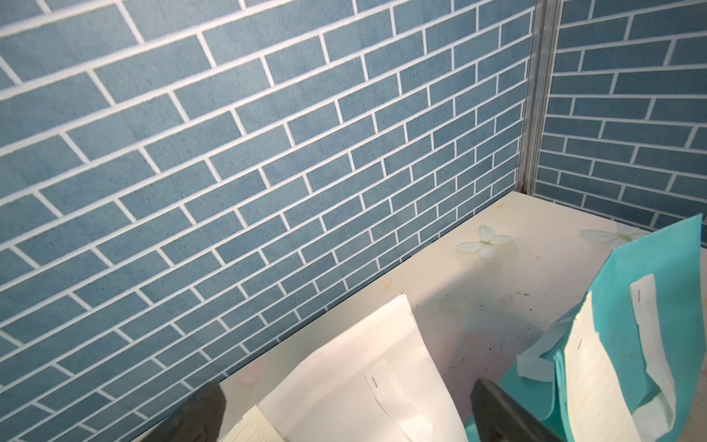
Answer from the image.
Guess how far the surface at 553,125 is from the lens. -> It's roughly 0.63 m from the lens.
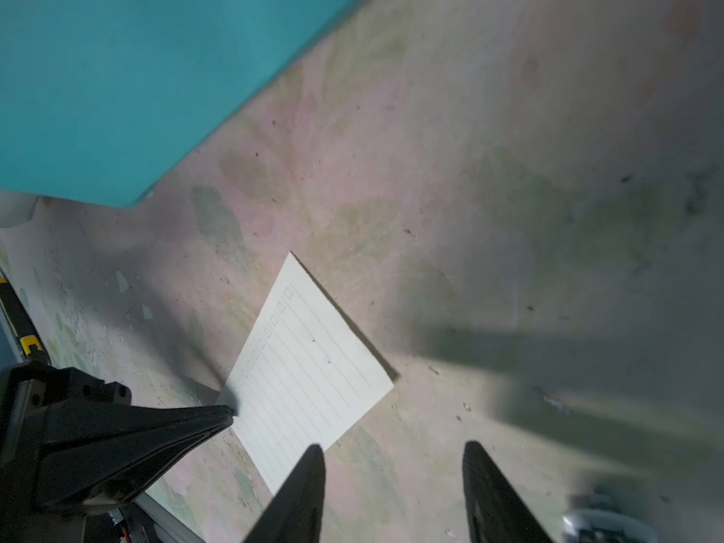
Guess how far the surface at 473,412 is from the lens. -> It's roughly 0.11 m from the lens.
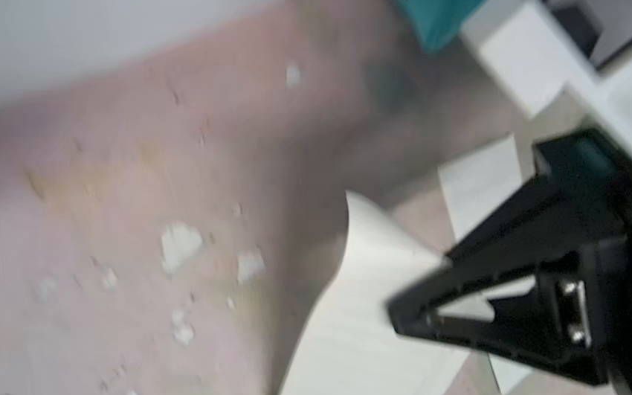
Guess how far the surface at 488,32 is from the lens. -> It's roughly 0.15 m from the lens.
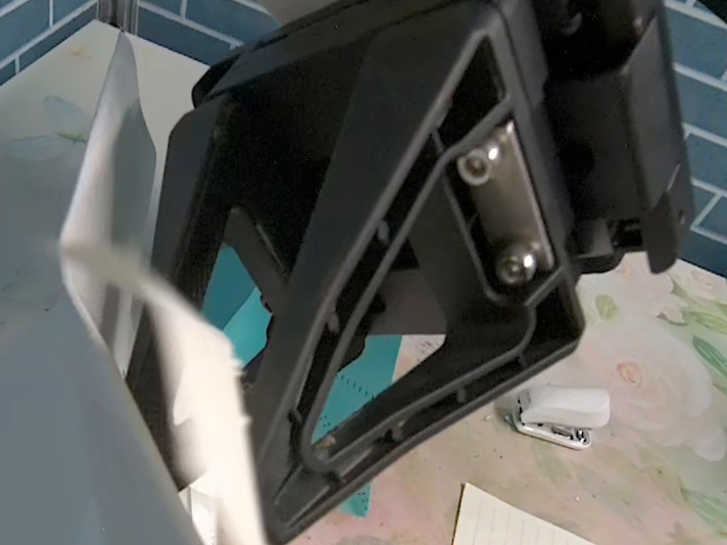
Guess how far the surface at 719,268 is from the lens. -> It's roughly 0.84 m from the lens.
